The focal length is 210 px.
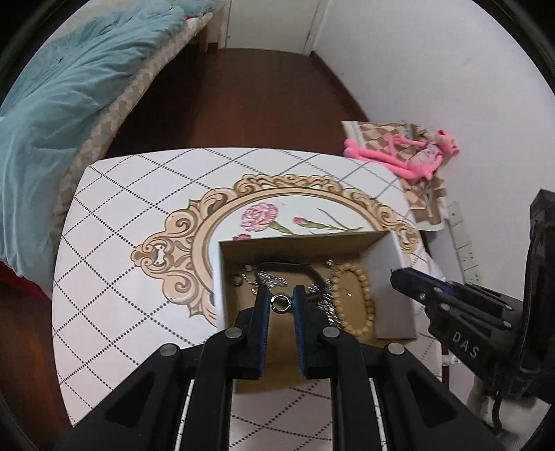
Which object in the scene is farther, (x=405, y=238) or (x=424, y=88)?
(x=424, y=88)

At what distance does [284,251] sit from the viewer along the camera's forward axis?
206 mm

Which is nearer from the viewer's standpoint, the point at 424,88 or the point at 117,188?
the point at 117,188

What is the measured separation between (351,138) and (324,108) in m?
0.608

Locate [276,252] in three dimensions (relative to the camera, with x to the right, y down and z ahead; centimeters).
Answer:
(-0.2, 1.6, 20.6)

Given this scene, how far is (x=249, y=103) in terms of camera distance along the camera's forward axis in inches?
41.07

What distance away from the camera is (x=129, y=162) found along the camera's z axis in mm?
253

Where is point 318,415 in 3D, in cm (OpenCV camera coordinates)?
(4.5, 20.4, 17.4)

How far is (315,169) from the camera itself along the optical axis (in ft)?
1.013

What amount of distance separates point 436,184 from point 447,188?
54 millimetres

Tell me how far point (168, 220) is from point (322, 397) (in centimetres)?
27.4

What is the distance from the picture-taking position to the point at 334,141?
3.429 feet

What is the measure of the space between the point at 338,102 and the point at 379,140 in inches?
29.68

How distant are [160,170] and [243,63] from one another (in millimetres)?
1669

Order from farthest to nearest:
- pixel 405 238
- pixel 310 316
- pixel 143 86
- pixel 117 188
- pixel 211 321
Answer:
pixel 143 86, pixel 405 238, pixel 117 188, pixel 211 321, pixel 310 316

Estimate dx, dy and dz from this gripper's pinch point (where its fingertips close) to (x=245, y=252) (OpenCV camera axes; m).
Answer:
(-0.030, -0.020, 0.060)

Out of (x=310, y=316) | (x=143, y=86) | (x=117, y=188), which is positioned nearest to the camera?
(x=310, y=316)

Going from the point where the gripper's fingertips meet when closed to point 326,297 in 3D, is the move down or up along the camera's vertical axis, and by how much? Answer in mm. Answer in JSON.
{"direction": "down", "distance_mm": 33}

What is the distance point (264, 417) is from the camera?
0.166 meters

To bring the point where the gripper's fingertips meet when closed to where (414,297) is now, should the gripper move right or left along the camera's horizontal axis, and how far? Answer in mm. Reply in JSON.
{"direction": "right", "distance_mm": 104}

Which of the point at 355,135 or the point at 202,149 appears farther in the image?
the point at 355,135

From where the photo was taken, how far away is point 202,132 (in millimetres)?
888

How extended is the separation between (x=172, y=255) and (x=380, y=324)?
255 millimetres

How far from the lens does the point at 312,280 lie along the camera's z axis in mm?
236

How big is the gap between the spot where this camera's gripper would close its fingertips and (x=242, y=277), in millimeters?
100

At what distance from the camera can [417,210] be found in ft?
2.079

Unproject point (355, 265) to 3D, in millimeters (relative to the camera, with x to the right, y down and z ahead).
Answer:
(95, 37, 252)
